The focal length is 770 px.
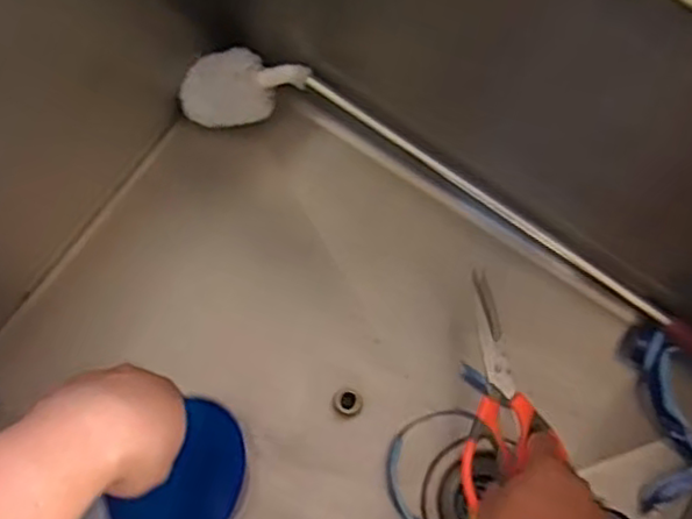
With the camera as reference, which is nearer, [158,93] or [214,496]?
[214,496]

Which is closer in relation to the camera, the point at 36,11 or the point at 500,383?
the point at 36,11

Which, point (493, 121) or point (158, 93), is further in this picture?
point (493, 121)

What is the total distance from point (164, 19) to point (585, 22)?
0.446 meters

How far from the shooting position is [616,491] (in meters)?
0.694

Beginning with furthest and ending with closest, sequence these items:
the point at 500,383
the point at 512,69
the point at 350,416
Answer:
1. the point at 512,69
2. the point at 350,416
3. the point at 500,383

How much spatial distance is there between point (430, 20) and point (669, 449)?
506 mm

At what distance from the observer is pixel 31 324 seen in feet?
2.376

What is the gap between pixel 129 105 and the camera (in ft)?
2.314

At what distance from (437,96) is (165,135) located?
1.039ft

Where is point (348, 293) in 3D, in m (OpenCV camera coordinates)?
(0.002, 0.032, 0.725)

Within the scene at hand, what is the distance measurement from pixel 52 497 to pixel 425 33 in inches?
26.22

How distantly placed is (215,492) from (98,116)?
13.27 inches

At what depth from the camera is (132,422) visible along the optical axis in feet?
1.297

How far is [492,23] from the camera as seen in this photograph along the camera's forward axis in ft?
2.800

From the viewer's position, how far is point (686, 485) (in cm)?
65.1

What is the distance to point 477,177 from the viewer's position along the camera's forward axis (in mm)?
908

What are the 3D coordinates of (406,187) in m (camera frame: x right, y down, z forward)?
(0.058, -0.068, 0.733)

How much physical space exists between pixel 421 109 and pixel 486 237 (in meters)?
0.219

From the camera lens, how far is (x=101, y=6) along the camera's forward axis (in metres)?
0.612

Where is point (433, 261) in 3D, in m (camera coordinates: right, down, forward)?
(0.084, 0.002, 0.738)

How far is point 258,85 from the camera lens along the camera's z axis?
72.0 centimetres

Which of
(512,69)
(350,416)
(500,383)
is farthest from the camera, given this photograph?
(512,69)
